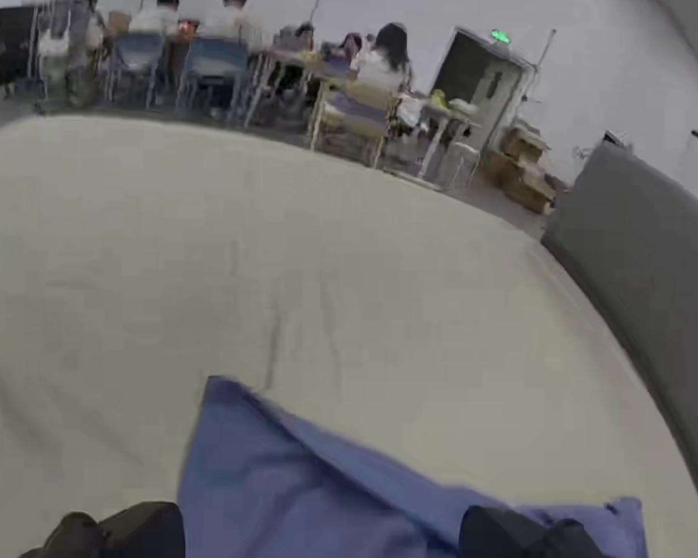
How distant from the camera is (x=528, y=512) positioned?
31.4 cm

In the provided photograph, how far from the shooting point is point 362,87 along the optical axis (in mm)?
2369

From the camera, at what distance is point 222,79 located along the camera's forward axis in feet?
8.038

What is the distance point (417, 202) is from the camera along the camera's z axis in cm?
102.9

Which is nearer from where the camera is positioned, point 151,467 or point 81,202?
point 151,467

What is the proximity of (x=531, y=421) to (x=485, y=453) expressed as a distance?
130 millimetres

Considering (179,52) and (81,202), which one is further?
(179,52)

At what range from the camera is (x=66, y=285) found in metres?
0.345

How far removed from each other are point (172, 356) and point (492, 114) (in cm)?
689.7

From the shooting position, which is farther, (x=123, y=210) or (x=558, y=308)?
(x=558, y=308)

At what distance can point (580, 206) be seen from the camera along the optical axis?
114.9 centimetres

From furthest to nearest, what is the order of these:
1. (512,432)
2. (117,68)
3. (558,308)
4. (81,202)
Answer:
(117,68) > (558,308) > (81,202) > (512,432)

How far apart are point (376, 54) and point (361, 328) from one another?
2511 mm

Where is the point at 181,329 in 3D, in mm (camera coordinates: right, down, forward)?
(-185, 51, 362)

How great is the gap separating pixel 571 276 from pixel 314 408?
1153 mm

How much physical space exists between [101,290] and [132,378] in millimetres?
142

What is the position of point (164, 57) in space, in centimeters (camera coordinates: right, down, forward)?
(-152.2, -204.1, 251.0)

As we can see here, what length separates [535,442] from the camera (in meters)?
0.418

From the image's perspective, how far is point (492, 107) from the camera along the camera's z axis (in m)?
5.807

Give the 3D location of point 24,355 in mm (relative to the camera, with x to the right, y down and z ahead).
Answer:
(-328, 59, 253)

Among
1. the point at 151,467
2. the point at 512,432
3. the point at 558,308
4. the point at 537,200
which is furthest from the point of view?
the point at 537,200

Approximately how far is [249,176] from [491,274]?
1.958 feet

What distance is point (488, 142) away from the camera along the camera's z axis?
5.964 metres
